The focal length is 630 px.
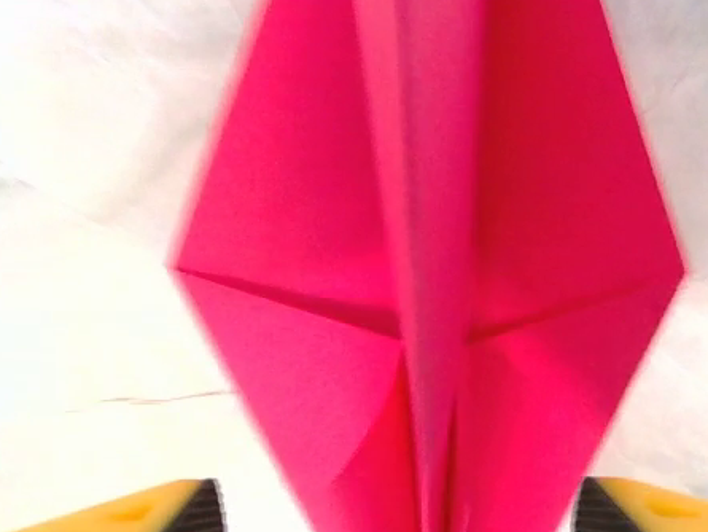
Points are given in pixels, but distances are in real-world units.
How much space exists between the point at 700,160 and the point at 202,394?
12.5cm

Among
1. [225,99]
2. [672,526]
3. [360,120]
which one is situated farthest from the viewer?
[225,99]

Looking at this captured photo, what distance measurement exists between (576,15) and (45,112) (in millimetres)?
124

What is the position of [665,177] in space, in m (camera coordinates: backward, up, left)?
(-0.127, 0.019, -0.065)

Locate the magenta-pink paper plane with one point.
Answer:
(428, 209)

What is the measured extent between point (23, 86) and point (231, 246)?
75 mm

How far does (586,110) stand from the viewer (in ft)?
0.385

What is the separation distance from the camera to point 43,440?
0.548 feet

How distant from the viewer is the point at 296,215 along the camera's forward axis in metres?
0.121

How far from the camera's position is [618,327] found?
115 millimetres

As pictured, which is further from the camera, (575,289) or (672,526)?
(575,289)

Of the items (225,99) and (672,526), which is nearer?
(672,526)

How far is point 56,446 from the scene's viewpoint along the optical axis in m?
0.167

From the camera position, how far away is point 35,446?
0.168m

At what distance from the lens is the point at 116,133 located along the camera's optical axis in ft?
0.498

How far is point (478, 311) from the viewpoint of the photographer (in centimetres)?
11.5

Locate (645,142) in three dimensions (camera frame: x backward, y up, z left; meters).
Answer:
(-0.127, 0.026, -0.061)

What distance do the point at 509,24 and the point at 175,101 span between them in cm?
7.8
